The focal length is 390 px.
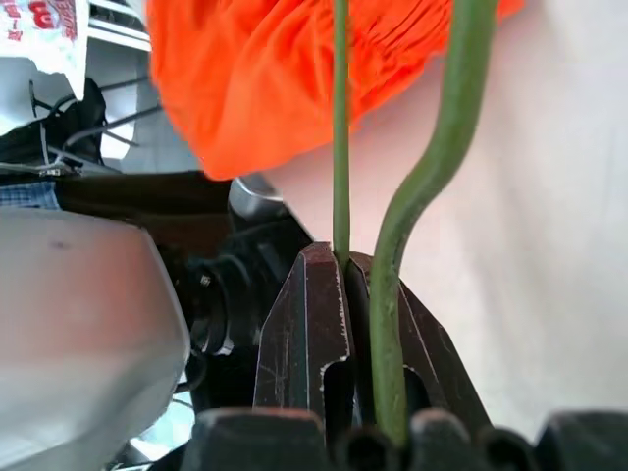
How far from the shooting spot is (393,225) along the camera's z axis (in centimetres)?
6.3

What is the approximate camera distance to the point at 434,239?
6.73 inches

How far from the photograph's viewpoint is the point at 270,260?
372 mm

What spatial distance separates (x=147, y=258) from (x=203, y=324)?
0.230ft

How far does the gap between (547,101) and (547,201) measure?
3.7 centimetres

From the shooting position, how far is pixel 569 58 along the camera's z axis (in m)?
0.14

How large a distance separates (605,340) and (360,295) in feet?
0.36

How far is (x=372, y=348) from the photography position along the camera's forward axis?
2.42 inches

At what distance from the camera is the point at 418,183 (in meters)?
0.06

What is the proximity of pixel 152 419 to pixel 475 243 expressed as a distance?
26.7cm

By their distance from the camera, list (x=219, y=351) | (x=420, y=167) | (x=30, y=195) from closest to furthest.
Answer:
(x=420, y=167), (x=219, y=351), (x=30, y=195)

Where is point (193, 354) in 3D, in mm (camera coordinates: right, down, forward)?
(-99, 103, 329)

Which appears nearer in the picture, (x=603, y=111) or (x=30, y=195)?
(x=603, y=111)

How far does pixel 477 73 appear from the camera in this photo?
0.06m

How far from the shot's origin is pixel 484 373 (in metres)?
0.15

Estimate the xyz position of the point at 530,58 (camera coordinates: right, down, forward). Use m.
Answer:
(0.083, -0.066, 0.143)

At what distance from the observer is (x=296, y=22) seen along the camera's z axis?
0.531 ft

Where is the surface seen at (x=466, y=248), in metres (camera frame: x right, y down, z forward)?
(0.066, 0.006, 0.162)

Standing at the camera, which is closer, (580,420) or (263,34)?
(580,420)

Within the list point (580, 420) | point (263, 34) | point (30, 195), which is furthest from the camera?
point (30, 195)

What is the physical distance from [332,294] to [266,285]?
0.976ft

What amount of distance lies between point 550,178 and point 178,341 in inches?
10.07

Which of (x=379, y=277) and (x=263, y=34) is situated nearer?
(x=379, y=277)
